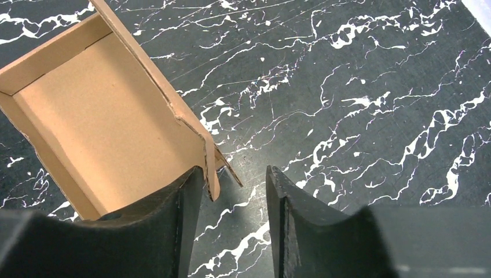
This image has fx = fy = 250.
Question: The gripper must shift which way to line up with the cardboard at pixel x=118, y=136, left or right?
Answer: Left.

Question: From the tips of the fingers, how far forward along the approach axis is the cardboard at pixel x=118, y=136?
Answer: 93 millimeters.

